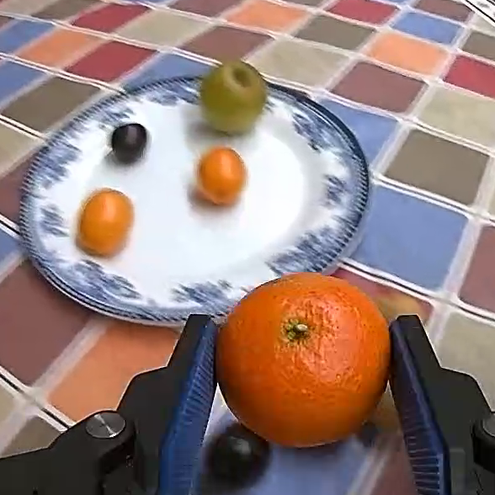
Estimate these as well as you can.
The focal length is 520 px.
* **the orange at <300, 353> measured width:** 3.8 cm
